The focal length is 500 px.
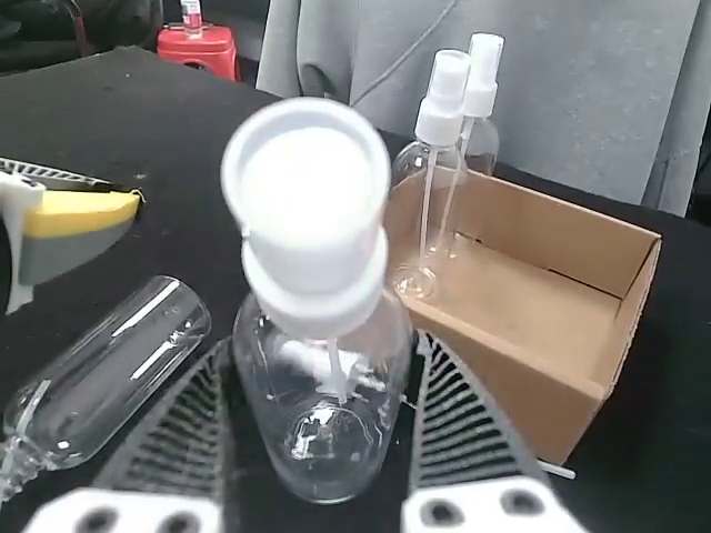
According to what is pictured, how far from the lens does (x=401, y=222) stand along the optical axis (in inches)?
11.76

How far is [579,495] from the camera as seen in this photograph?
0.221 meters

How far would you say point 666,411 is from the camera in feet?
0.841

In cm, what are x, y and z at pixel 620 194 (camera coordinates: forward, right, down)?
(58.2, 31.2, -7.7)

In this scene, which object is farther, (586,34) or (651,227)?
(586,34)

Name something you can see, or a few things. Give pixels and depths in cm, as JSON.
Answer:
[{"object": "upright topped bottle", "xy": [317, 389], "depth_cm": 11.1}]

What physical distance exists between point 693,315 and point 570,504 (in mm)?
167

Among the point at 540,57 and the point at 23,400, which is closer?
the point at 23,400

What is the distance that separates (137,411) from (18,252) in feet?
0.388

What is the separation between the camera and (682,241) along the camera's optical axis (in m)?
0.374

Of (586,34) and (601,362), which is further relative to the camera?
(586,34)

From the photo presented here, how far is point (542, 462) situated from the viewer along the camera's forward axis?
0.772ft

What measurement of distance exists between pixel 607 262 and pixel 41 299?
13.75 inches

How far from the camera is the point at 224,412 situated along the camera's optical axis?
4.04 inches

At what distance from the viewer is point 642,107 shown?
0.538m

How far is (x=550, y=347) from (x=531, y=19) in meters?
0.417

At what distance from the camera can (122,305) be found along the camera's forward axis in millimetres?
249

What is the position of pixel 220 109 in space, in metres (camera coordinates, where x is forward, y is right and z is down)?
(0.547, -0.140, -0.165)
